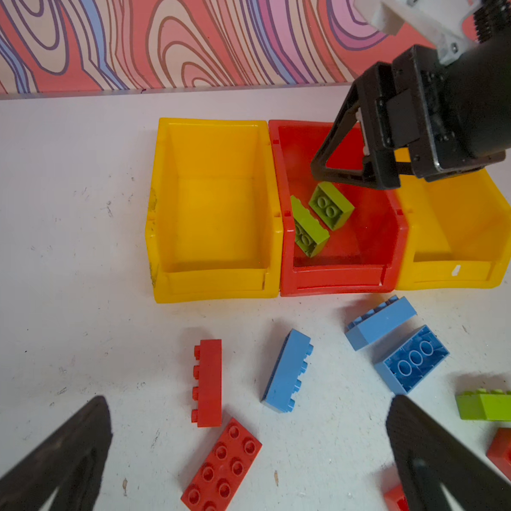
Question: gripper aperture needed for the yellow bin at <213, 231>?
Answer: Around 12.0 centimeters, I'd say.

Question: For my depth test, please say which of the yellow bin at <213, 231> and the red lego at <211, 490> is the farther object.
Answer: the yellow bin

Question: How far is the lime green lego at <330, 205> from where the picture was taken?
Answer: 33.5 centimeters.

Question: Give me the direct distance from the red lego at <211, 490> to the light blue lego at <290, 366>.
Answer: The distance is about 10.6 centimeters.

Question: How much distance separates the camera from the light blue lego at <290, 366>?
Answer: Looks like 25.2 centimeters.

